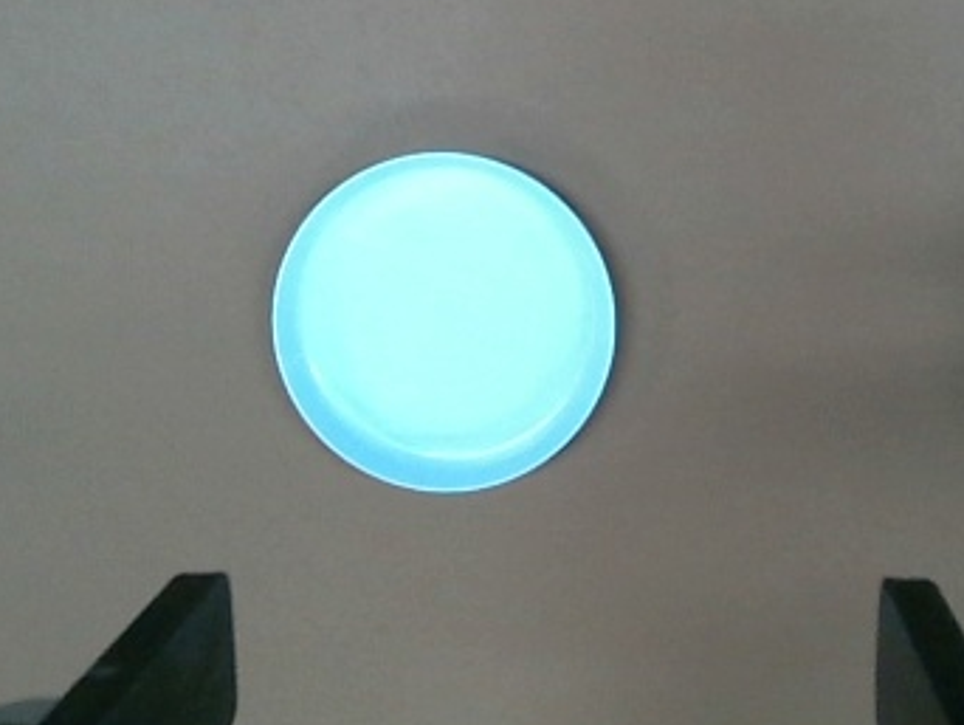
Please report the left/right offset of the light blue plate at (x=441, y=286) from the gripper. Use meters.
Best guess: 0.091 m left.

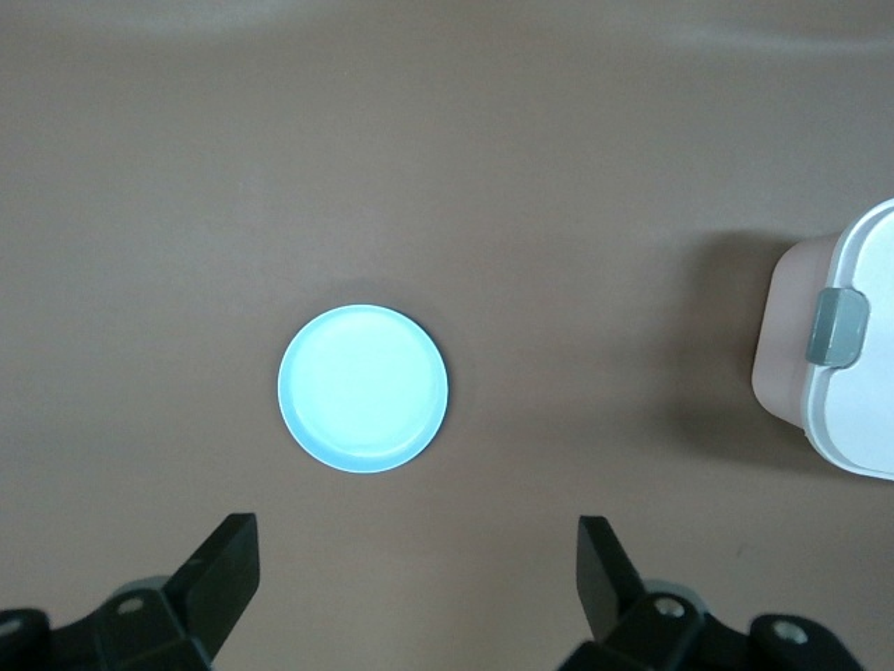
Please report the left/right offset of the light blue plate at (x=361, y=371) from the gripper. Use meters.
Best guess: 0.091 m left.

